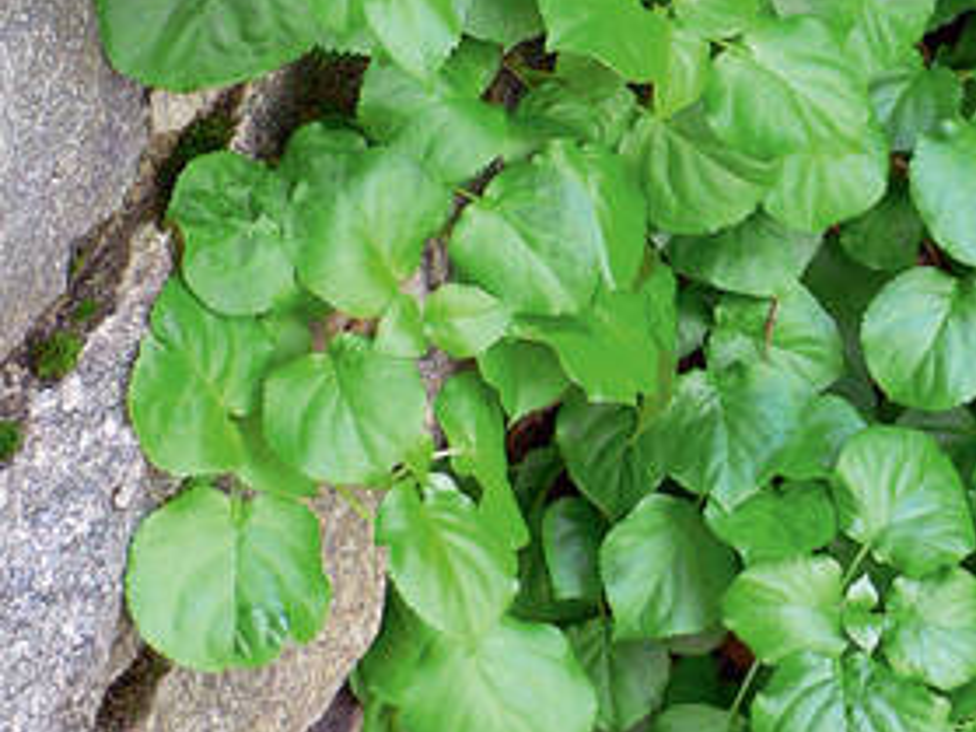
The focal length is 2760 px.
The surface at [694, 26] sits 41 in from the camera.
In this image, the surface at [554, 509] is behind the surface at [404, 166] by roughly 8 in.
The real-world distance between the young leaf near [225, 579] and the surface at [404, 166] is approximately 6 in.
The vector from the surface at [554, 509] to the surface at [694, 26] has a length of 11 in.
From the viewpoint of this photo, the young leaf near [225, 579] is 38 in away.
